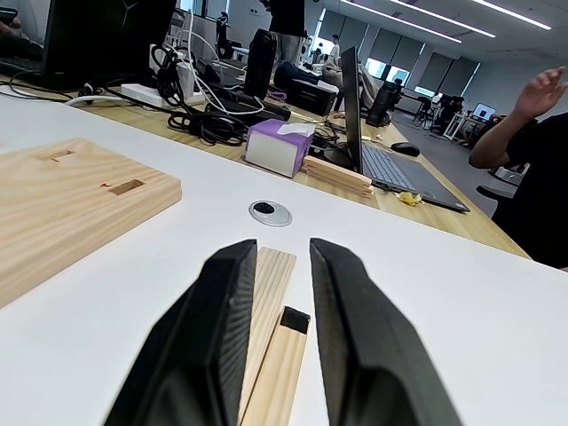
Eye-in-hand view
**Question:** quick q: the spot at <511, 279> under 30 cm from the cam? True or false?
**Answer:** False

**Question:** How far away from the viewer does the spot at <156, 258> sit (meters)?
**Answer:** 0.231 m

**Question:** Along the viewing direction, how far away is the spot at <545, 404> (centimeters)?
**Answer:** 21.4 cm

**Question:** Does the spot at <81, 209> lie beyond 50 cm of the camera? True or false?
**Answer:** False

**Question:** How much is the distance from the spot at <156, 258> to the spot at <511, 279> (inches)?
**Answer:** 17.8 in

